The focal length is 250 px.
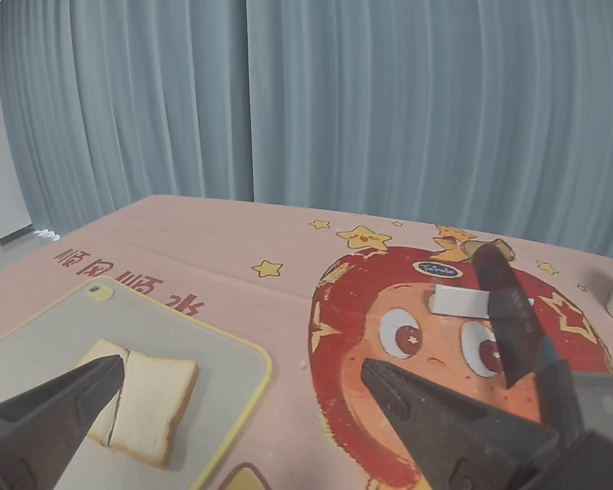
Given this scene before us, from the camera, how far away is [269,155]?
0.955 m

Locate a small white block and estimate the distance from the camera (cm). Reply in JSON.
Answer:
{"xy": [459, 300], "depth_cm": 24.6}

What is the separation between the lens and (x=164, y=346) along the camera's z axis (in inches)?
7.26

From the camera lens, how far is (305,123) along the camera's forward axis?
34.98 inches

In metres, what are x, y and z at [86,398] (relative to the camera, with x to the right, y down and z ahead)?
(-0.069, 0.053, 0.055)

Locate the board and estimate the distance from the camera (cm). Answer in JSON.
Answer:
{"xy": [29, 349], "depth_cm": 13.8}

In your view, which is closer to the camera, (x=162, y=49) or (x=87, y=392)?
(x=87, y=392)

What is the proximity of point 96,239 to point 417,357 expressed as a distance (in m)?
0.491

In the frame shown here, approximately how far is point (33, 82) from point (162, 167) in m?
1.609

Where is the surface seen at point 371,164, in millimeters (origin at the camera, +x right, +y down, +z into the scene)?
(240, -287, 905)

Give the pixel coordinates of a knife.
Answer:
(508,312)

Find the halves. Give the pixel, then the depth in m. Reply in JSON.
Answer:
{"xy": [138, 393], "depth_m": 0.138}

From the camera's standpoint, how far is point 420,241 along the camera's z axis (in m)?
0.396

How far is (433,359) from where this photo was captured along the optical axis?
20.2 centimetres

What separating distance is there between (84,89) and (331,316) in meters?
1.851

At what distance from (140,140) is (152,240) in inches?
43.19

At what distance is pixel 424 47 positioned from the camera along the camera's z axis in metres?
0.678

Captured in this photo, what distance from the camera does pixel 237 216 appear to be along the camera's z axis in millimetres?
448

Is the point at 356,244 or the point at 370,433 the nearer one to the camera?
the point at 370,433

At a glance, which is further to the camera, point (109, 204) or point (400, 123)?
point (109, 204)

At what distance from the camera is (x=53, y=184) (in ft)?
4.722
